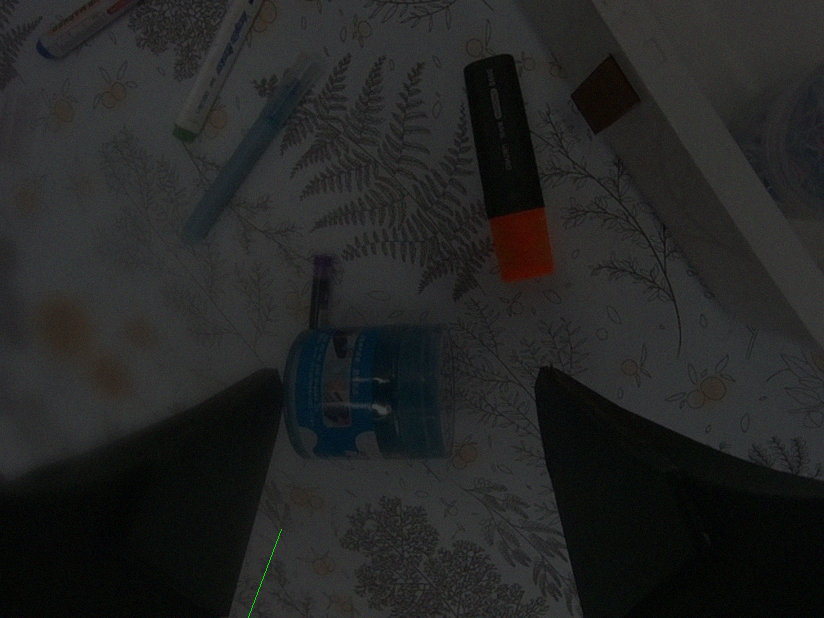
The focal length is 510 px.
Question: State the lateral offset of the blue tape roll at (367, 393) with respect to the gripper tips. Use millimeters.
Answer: left 18

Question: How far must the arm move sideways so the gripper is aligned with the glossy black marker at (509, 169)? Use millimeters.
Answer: right 46

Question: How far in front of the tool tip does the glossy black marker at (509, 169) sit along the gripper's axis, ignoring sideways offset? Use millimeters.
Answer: 124

